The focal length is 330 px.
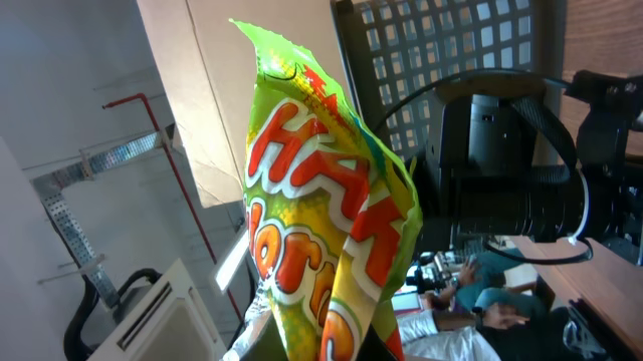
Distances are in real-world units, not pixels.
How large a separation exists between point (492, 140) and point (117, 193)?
3.106 meters

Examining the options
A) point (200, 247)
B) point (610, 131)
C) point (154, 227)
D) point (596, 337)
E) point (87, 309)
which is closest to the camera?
point (610, 131)

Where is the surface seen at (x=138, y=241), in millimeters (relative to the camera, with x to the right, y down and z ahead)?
(-1644, 568, 2955)

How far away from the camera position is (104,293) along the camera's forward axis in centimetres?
263.9

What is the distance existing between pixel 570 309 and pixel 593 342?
0.057 m

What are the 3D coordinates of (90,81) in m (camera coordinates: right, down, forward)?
(-1.636, -0.702, 2.321)

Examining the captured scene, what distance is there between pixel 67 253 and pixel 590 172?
3.089 meters

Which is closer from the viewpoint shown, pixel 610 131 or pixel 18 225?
pixel 610 131

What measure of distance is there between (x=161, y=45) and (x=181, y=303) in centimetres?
226.3

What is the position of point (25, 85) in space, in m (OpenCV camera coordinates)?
(-1.901, -0.607, 2.096)

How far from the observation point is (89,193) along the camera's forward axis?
8.304ft

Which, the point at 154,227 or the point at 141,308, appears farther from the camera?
the point at 154,227

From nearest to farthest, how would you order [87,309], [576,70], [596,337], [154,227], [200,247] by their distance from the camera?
[576,70]
[596,337]
[87,309]
[154,227]
[200,247]

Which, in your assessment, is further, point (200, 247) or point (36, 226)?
point (200, 247)

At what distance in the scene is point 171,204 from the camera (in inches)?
126.09

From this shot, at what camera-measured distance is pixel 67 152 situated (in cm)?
237.2

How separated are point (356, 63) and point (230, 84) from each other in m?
0.476

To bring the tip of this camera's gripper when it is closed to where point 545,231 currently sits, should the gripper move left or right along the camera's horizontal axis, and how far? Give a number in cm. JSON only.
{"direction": "right", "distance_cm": 16.7}

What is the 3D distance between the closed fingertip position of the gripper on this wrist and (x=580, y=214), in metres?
0.235

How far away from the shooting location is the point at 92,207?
2554mm

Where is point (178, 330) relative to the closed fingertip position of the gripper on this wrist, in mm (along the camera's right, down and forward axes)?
(-1043, 1095, 2316)

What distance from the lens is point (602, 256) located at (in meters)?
0.424

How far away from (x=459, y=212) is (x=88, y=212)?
117.61 inches

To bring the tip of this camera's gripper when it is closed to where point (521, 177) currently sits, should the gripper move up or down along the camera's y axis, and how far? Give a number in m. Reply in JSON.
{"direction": "up", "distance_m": 0.036}

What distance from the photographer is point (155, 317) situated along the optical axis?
7.439 ft

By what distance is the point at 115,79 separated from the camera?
7.595 feet

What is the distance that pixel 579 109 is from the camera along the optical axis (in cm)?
39.9
